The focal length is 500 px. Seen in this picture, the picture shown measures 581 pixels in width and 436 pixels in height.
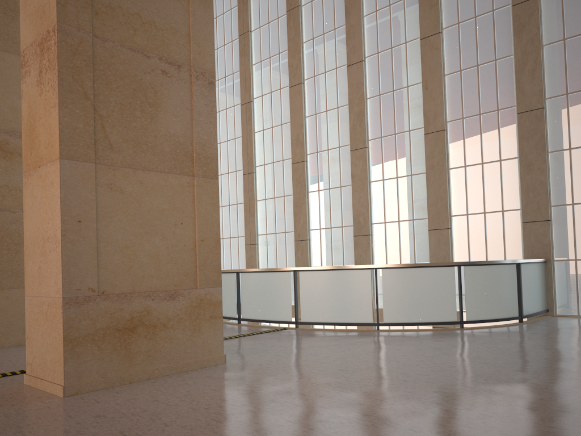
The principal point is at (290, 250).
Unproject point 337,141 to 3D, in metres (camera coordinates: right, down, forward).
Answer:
(1.98, -4.64, 21.21)

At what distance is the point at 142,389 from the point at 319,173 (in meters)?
15.6

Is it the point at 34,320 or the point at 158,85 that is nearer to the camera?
the point at 34,320

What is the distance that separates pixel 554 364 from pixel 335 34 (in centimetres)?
1711

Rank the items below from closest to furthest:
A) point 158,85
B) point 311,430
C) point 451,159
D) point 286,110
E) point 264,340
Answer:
point 311,430 < point 158,85 < point 264,340 < point 451,159 < point 286,110

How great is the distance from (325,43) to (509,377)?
1782cm

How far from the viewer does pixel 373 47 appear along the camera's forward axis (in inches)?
786

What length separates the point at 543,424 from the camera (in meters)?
5.43

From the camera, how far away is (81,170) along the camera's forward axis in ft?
25.3

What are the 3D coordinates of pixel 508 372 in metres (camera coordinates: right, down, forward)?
(3.45, 1.93, 7.96)

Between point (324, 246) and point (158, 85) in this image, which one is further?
point (324, 246)

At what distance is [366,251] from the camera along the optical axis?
20.0 m

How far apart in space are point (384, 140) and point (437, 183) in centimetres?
298

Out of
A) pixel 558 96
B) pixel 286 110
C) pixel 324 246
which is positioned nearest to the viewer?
pixel 558 96

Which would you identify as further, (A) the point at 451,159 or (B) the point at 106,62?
(A) the point at 451,159

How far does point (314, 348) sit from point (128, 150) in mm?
5581

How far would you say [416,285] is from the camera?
13256 millimetres

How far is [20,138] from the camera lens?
13.3m

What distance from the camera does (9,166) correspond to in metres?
13.1

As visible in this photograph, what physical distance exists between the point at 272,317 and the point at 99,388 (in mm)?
7638

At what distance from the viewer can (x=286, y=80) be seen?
76.1ft

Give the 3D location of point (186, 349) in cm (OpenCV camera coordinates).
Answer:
(-186, 176, 896)

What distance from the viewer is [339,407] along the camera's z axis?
632 centimetres
